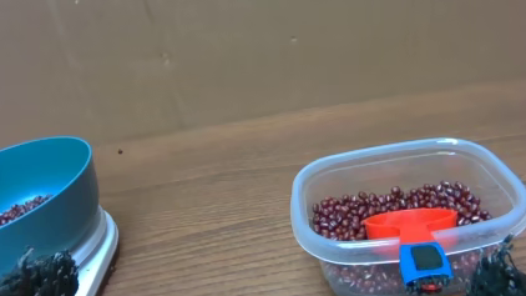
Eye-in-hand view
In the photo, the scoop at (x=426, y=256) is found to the right of the gripper.
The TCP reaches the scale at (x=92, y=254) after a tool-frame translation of 170 mm left, 188 mm down and 215 mm forward.
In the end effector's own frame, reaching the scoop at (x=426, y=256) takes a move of 74 mm right, 70 mm down and 84 mm forward.
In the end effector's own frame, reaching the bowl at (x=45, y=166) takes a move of 249 mm left, 145 mm down and 300 mm forward.
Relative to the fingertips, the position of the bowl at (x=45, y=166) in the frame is higher.
